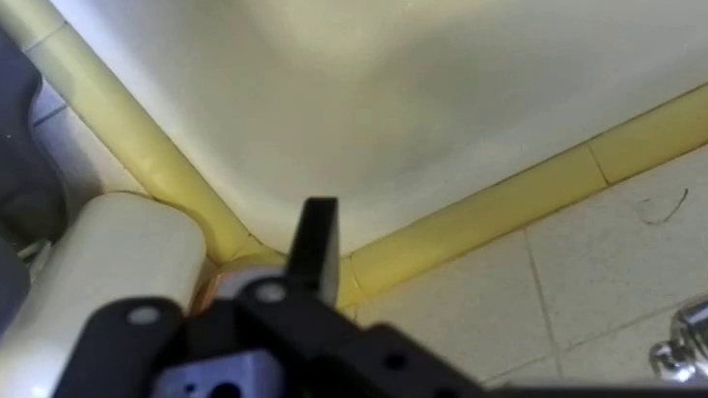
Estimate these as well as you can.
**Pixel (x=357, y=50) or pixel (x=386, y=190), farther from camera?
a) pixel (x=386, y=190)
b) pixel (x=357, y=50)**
b)

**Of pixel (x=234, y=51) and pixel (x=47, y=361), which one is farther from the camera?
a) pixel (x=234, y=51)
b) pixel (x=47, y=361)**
a)

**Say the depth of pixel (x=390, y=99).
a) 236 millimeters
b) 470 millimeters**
b)

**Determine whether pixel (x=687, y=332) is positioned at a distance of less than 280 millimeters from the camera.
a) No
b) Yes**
b)

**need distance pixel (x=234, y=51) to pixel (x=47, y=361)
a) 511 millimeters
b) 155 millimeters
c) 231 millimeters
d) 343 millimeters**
c)

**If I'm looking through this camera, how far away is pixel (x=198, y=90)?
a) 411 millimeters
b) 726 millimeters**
a)

